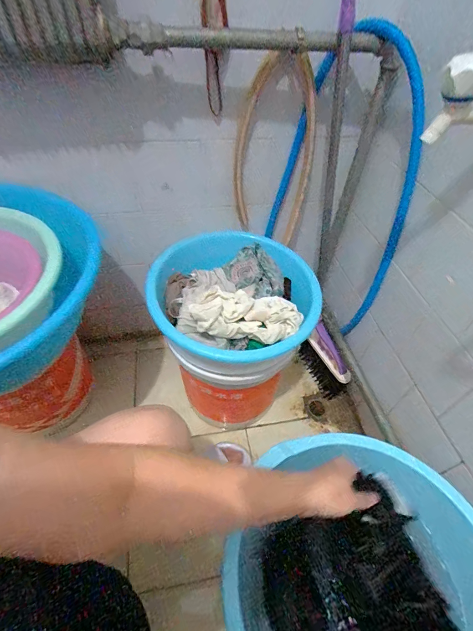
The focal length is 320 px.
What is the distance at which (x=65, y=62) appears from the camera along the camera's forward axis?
0.476 meters

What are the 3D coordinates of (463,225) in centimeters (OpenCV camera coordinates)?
(36.0, -14.2, 51.0)

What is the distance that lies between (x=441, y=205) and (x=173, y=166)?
0.525 m

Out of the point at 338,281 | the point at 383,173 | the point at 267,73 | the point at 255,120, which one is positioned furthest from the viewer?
the point at 338,281

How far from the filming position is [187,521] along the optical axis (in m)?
0.326

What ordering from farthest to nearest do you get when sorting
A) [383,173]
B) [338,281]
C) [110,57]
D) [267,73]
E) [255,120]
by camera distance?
[338,281] > [383,173] > [255,120] > [267,73] > [110,57]

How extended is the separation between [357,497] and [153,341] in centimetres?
77.4

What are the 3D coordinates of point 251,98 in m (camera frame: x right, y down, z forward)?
(0.029, -0.407, 0.604)

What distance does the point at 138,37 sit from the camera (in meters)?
0.471

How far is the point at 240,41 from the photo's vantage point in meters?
0.512

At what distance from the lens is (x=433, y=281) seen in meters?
0.575

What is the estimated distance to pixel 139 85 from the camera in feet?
1.891

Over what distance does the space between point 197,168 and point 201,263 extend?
217 mm

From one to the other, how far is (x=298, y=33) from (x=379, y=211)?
40.1 cm

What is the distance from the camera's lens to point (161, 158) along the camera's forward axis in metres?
0.681

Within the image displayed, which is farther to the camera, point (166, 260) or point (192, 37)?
point (166, 260)

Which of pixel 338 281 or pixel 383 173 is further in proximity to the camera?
pixel 338 281

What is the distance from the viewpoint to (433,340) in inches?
23.28

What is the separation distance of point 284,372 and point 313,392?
4.09 inches

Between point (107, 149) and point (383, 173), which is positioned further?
point (383, 173)

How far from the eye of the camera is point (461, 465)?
1.786 ft

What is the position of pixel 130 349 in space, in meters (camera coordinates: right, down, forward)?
(-0.340, 0.110, 1.028)

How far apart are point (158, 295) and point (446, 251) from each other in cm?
52.9
